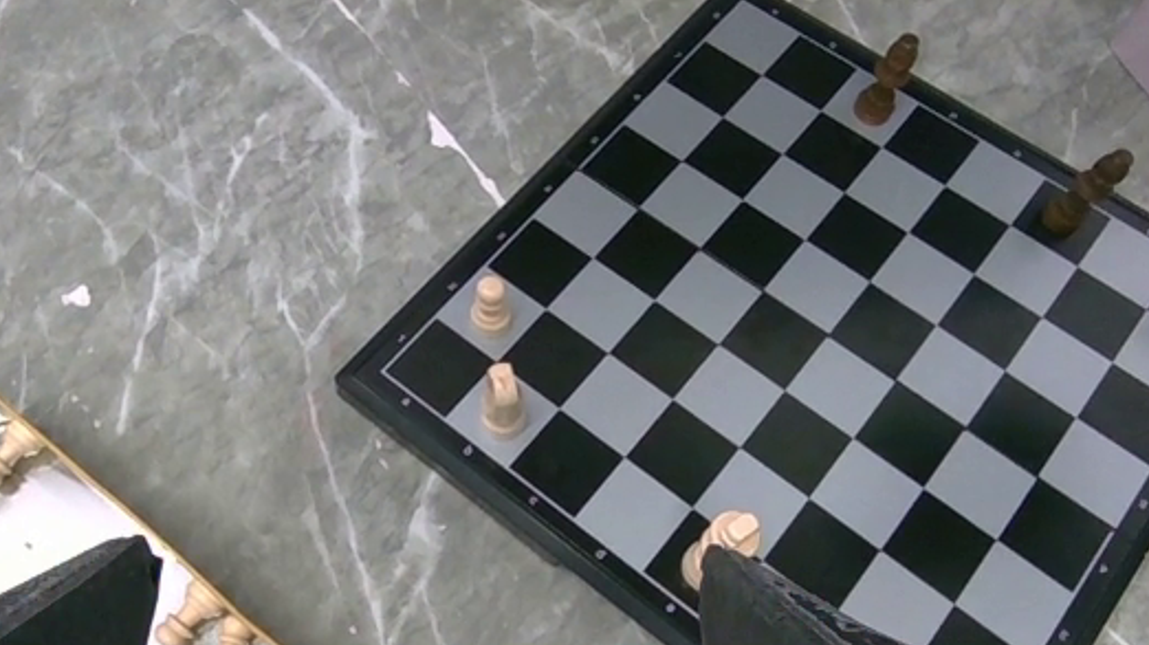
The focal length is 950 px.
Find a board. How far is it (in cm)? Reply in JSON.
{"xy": [817, 348], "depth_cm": 38.0}
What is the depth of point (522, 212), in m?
0.40
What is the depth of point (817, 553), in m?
0.35
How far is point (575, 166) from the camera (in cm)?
41.3
